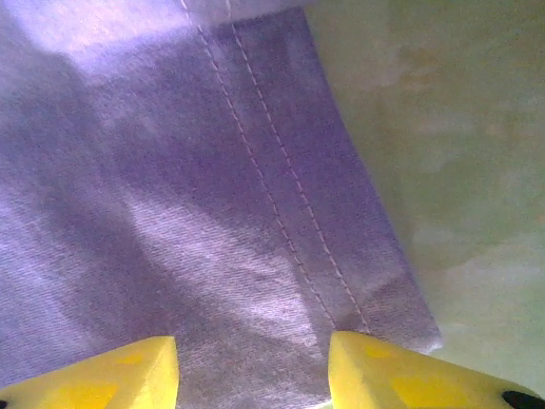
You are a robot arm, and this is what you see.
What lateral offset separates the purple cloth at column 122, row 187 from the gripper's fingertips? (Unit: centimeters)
Left 2.9 cm
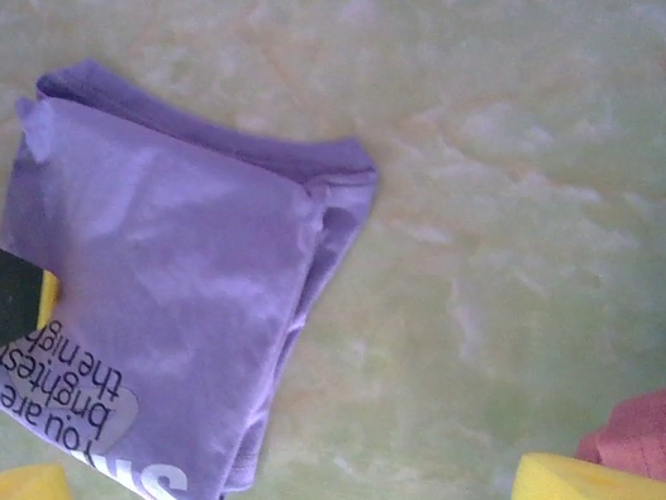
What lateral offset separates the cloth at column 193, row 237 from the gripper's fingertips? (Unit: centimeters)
Left 5.3 cm
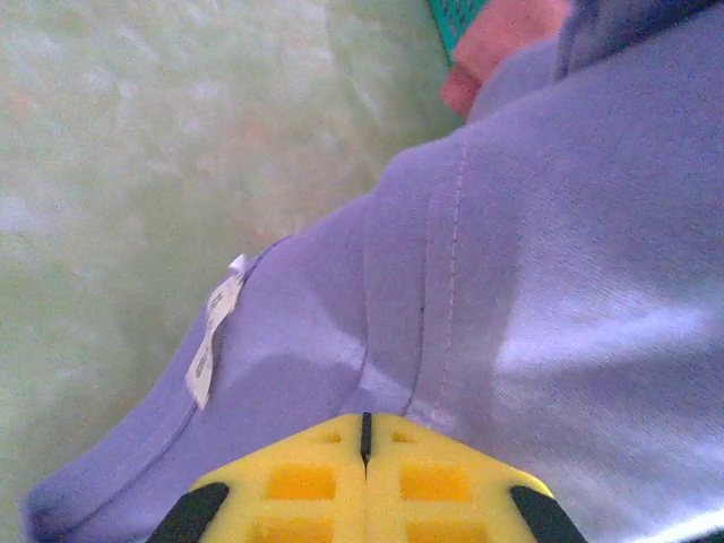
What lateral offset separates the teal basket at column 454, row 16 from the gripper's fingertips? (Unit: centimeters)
Right 7.0 cm
